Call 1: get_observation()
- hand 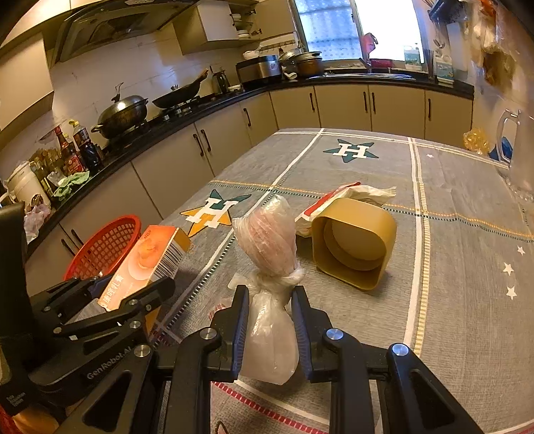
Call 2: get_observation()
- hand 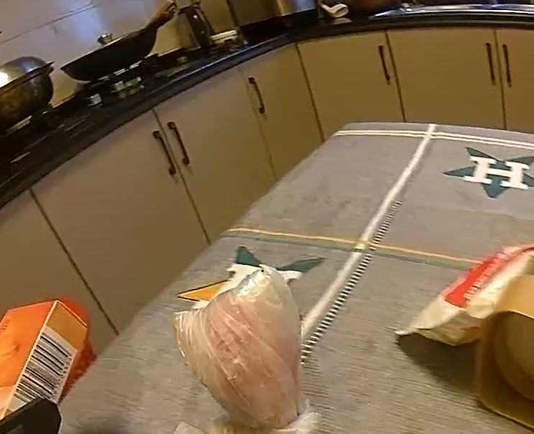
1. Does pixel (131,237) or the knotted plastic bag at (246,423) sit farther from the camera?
Pixel (131,237).
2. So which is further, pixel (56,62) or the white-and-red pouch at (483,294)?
Pixel (56,62).
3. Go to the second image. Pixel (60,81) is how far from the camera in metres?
1.380 meters.
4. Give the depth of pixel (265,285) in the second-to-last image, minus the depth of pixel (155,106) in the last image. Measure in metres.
-0.979 meters.
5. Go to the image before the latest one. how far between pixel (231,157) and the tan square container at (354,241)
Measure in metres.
1.201 meters.
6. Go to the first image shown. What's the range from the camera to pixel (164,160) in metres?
0.898 meters.
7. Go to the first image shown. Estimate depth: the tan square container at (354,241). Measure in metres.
0.171 meters.
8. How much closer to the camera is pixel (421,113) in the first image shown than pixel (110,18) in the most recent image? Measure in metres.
0.573 meters.
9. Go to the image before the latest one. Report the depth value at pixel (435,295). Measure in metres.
0.138 meters.
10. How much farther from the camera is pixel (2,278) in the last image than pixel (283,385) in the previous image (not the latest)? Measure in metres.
0.638 meters.
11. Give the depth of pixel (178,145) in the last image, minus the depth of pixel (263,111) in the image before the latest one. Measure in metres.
-0.288 meters.
